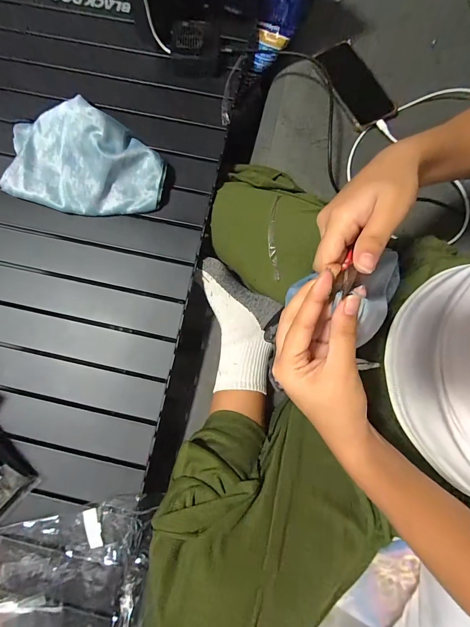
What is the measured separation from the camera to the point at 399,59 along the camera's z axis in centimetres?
57.6

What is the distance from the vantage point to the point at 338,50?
55.2 cm

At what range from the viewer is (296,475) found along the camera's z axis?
1.196 ft

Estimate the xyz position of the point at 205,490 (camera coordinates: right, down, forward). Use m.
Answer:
(-0.036, 0.196, 0.344)

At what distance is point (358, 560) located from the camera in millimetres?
373

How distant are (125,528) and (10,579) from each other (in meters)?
0.150

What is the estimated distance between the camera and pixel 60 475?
0.397 m

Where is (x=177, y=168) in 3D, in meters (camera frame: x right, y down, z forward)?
(-0.095, -0.234, 0.468)

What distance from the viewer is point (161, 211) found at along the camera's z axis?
18.03 inches

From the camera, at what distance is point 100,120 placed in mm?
387

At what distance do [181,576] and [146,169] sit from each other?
1.628 ft

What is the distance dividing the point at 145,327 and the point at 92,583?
32.9 cm

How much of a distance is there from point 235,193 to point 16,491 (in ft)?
1.734

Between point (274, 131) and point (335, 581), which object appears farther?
point (274, 131)

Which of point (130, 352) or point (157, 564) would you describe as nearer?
point (157, 564)

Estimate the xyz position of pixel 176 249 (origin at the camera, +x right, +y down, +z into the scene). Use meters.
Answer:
(-0.093, -0.100, 0.455)

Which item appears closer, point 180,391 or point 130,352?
point 130,352

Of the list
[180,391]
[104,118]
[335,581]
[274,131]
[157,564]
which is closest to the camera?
[157,564]

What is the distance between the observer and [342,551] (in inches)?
13.97

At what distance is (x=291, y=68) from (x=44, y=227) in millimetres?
520

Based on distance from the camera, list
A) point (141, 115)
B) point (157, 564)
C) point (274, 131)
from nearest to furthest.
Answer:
point (157, 564)
point (141, 115)
point (274, 131)

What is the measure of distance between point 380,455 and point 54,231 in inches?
19.69

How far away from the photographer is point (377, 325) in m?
0.315
